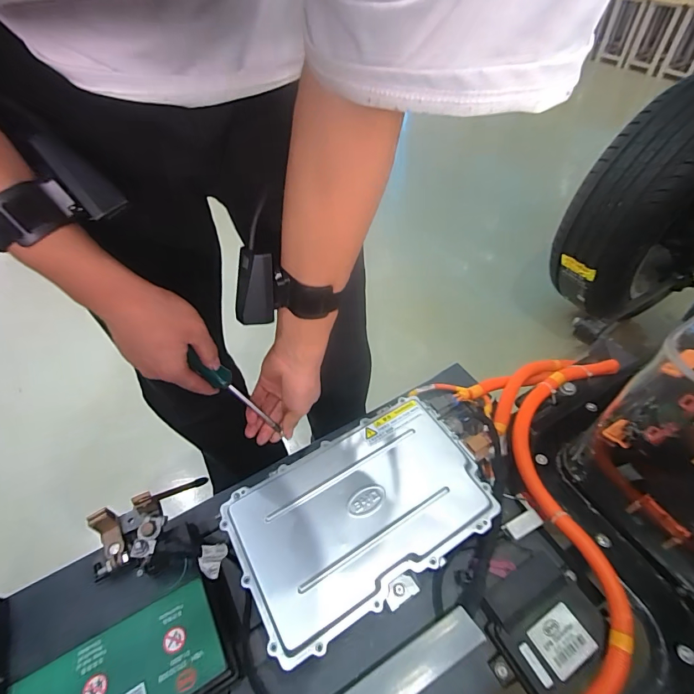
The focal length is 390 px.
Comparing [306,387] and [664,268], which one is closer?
[306,387]

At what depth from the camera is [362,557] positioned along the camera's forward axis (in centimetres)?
47.3

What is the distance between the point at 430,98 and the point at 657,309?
141.6cm

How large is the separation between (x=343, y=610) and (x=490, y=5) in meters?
0.527

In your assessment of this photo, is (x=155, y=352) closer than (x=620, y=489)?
Yes

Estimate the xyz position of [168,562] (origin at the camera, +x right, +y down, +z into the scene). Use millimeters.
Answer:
(-223, 269, 492)

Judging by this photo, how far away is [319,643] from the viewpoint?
42.7cm

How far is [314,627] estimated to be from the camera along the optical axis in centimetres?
43.0

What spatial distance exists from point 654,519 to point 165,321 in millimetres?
591

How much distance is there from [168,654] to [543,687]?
0.408m

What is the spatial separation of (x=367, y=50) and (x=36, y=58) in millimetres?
261

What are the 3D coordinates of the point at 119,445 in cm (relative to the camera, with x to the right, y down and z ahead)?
(-70.5, 30.7, 122.2)

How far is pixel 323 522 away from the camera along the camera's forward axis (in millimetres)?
497

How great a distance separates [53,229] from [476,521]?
0.533 m

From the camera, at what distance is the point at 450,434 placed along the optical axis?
0.574m

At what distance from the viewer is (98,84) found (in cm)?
31.0

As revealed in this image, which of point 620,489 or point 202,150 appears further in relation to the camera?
point 620,489

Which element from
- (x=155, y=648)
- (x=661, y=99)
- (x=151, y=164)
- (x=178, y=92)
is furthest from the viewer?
(x=661, y=99)

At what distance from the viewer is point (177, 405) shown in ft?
1.943

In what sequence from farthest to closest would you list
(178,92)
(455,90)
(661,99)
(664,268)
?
(664,268) → (661,99) → (178,92) → (455,90)

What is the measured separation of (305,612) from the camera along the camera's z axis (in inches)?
17.23

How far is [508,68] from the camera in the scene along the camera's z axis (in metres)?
0.199

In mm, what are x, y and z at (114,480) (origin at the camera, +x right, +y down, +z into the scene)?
(-690, 397, 1171)
